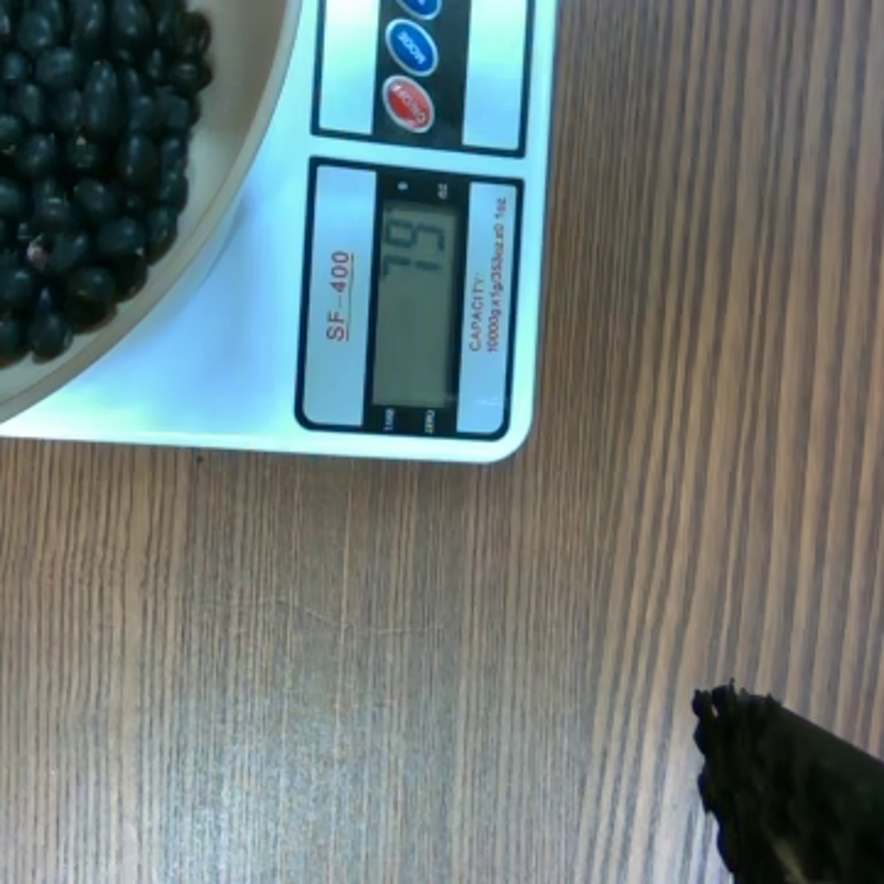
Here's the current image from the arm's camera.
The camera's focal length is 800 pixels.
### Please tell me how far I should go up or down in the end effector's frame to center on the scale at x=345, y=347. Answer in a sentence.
Aligning the fingers with the scale, as seen in the wrist camera, takes a vertical move of 0.6 centimeters up.

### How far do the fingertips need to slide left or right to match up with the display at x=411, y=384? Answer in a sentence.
Centering the tool tip on the display calls for a sideways translation of 1.6 centimeters to the right.

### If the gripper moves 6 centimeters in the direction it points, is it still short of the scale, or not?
yes

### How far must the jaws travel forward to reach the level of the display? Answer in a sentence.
In the gripper's forward direction, the gap from the tips to the display measures 11.8 centimeters.

